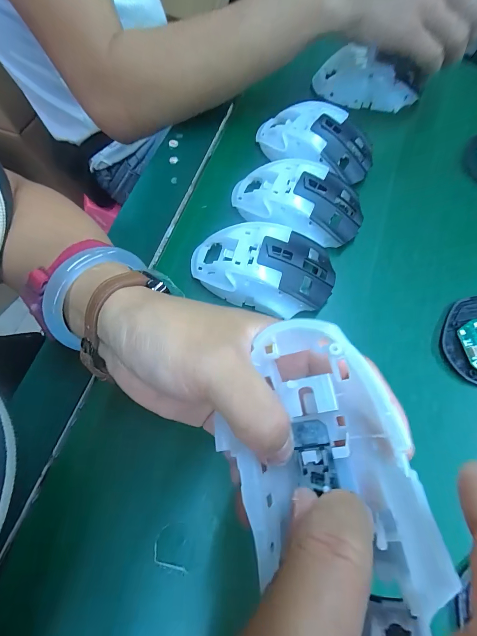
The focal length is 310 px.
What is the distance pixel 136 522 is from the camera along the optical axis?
209 mm

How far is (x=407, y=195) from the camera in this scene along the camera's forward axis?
0.970 ft

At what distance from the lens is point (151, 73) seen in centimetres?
28.3

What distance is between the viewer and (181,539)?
202 millimetres

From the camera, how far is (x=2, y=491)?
0.181 m

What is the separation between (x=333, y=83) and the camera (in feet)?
1.122

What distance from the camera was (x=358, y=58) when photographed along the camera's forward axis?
32.2 cm

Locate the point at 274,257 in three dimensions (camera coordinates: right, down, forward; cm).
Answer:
(2.7, -4.6, 23.7)

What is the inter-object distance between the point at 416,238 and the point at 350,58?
0.662ft

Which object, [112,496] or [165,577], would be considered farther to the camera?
[112,496]

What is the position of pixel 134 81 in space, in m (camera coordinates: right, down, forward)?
(-0.096, -0.217, 0.289)

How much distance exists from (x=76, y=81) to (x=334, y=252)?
0.294 metres

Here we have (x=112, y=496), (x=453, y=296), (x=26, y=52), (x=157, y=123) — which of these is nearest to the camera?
(x=112, y=496)

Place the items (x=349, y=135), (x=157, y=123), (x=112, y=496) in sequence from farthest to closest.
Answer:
(x=157, y=123)
(x=349, y=135)
(x=112, y=496)

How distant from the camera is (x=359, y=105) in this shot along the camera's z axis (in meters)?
0.339

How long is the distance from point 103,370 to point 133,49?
0.294 metres

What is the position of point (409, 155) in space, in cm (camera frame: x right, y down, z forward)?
(17.1, -16.2, 31.3)

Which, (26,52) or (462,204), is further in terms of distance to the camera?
(26,52)

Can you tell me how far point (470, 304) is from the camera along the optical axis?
0.254 meters

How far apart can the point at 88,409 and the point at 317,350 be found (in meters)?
0.191

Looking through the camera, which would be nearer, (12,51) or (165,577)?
(165,577)

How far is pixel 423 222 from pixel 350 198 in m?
0.074

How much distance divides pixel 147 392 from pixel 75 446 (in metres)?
0.127
